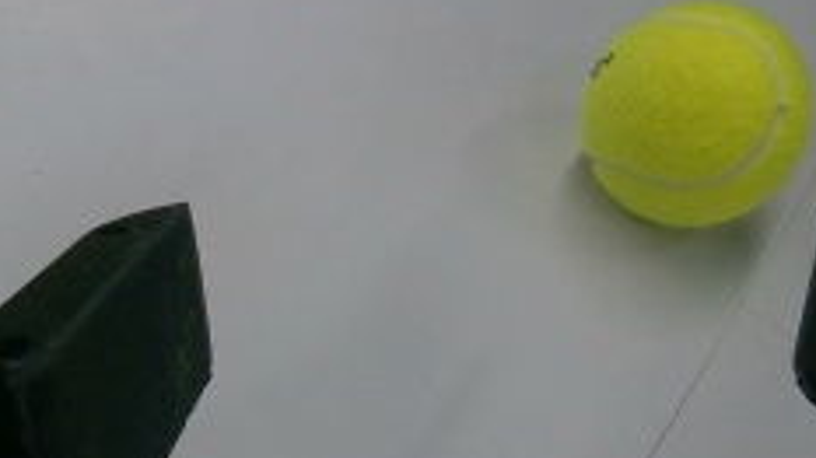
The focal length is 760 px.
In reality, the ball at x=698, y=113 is 6.3 centimetres wide.
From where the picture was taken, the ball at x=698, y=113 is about 20.2 centimetres away.
